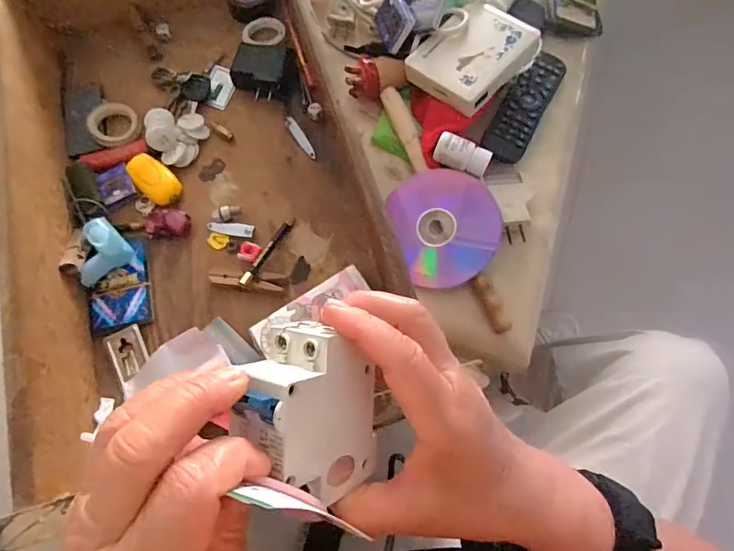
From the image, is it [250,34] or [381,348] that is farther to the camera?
[250,34]

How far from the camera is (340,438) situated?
0.213 meters

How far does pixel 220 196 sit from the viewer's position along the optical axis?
45.7 cm

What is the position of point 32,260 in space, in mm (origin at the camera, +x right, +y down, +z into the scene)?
(-266, -12, 366)

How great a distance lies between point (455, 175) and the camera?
0.449m

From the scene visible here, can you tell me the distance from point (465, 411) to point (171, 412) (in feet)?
0.395

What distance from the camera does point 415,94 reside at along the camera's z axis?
1.648ft

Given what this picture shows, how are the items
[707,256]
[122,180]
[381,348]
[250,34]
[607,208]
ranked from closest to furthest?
[381,348]
[122,180]
[250,34]
[707,256]
[607,208]

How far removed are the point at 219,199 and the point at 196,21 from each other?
0.234 m

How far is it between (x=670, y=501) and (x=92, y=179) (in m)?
0.611

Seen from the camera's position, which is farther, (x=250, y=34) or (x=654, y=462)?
(x=250, y=34)

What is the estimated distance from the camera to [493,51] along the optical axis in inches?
17.68

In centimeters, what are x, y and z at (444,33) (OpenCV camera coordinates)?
(7.8, -24.4, 46.8)

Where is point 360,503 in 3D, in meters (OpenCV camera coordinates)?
(-0.003, 0.106, 0.214)

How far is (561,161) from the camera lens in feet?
1.630

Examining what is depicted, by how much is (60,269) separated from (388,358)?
342mm

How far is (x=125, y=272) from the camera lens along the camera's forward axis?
43.2 centimetres

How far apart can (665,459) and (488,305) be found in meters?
0.213

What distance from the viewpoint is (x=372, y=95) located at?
0.488 metres

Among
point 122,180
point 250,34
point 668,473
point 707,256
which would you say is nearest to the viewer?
point 668,473

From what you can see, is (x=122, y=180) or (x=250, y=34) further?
(x=250, y=34)

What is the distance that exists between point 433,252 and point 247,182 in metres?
0.200

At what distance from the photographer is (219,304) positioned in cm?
41.7
